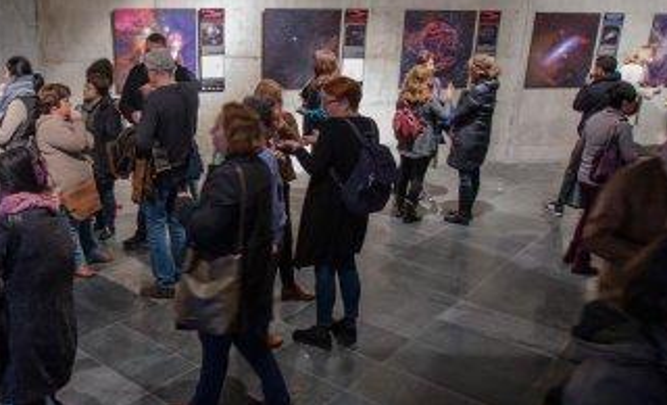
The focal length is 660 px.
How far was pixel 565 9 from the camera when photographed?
11168mm

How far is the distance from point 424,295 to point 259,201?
116 inches

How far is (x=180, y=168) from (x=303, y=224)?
1395 millimetres

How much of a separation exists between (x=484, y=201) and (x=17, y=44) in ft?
21.1

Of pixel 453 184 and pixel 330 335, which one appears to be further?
pixel 453 184

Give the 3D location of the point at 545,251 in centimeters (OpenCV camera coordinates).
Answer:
(218, 55, 745)

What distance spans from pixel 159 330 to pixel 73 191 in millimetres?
1427

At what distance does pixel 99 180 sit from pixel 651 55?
865 centimetres

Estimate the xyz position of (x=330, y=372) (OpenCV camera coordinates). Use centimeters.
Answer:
(-3, 120, 462)

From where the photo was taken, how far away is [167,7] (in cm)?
922

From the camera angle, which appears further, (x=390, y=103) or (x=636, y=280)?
(x=390, y=103)

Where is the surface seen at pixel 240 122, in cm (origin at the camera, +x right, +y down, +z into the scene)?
(-49, -41, 349)

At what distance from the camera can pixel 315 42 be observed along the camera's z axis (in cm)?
992

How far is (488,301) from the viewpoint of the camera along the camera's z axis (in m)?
6.05

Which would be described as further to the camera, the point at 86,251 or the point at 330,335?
the point at 86,251

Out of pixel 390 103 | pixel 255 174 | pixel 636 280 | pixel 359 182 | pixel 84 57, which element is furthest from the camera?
pixel 390 103

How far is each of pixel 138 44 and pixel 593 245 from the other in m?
7.29

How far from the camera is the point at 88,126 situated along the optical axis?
244 inches

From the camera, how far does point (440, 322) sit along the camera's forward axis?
219 inches

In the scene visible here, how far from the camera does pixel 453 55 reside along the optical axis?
10.7 meters

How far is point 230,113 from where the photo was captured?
356 centimetres

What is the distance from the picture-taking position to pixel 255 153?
11.7 feet

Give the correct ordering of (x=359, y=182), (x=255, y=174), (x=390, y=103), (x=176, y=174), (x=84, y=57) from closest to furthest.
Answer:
1. (x=255, y=174)
2. (x=359, y=182)
3. (x=176, y=174)
4. (x=84, y=57)
5. (x=390, y=103)
